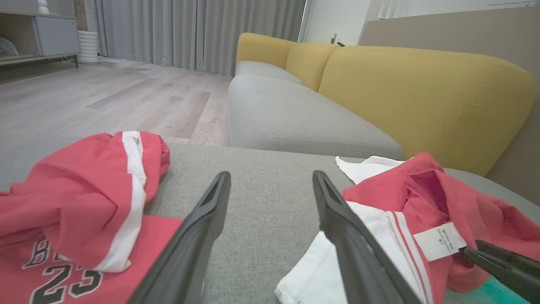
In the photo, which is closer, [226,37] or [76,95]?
[76,95]

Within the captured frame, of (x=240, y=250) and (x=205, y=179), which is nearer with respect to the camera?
(x=240, y=250)

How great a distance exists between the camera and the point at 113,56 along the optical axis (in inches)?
119.32

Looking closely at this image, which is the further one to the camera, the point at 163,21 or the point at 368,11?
the point at 163,21

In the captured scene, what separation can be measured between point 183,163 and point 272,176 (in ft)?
0.43

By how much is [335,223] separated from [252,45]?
2.93 meters

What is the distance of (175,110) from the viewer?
154.8 cm

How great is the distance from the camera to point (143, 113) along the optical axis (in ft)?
4.56

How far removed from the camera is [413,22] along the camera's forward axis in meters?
1.16

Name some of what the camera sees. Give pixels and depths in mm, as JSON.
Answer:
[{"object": "yellow backrest", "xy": [422, 97], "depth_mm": 724}]

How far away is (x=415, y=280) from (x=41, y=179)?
12.88 inches

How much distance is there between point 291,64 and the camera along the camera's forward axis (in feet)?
7.79

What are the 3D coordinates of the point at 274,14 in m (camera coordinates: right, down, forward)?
(0.061, -2.262, 3.110)

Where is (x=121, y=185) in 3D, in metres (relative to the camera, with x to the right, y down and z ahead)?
(-0.125, 0.021, 0.170)

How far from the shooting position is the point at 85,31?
7.651 feet

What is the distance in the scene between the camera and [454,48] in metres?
0.91

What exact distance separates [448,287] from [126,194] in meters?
0.30

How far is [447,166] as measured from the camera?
26.60 inches
